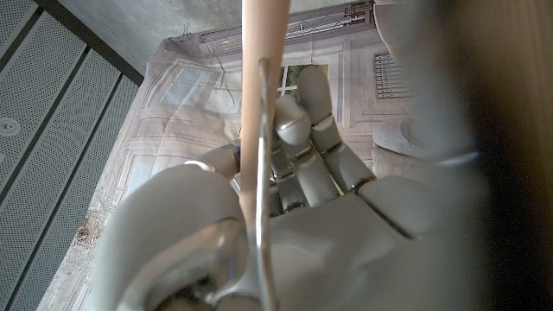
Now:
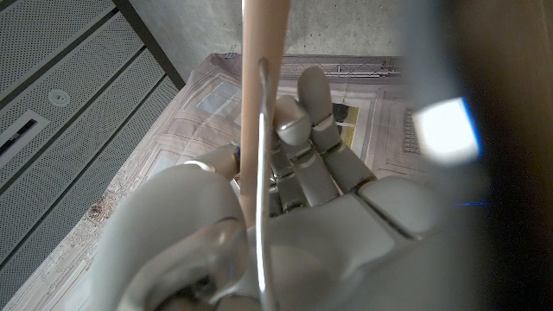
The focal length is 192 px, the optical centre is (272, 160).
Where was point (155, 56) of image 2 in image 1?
[104, 55]
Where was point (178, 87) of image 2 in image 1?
[138, 85]
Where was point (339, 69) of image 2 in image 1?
[301, 27]
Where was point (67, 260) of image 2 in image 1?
[68, 288]
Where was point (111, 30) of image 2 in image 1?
[43, 36]
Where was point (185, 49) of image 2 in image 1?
[135, 41]
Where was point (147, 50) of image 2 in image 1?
[92, 51]
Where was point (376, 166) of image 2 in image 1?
[353, 119]
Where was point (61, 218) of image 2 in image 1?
[54, 250]
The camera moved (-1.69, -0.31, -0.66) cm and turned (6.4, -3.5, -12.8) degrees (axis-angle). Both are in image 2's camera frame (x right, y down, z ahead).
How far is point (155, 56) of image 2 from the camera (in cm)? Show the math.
Same point in image 1: (104, 55)
Lens distortion: small, but non-square pixels can throw off triangulation
Depth: about 128.0 cm
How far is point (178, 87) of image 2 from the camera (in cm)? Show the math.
Same point in image 1: (138, 85)
Lens distortion: small, but non-square pixels can throw off triangulation
Depth: about 148.4 cm
